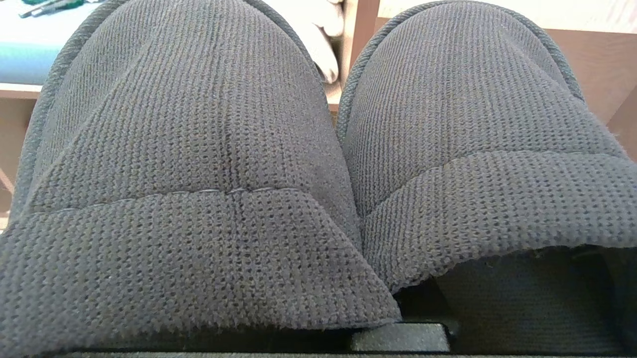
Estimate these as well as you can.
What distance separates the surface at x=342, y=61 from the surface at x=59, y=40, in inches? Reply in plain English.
The surface at x=342, y=61 and the surface at x=59, y=40 sit about 21.2 inches from each other.
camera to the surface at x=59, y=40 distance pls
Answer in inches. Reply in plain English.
Measured from the camera, the surface at x=59, y=40 is 23.3 inches away.
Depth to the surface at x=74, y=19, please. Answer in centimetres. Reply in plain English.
The surface at x=74, y=19 sits 62.3 centimetres from the camera.
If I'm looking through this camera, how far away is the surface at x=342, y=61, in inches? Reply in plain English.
The surface at x=342, y=61 is at a depth of 27.0 inches.
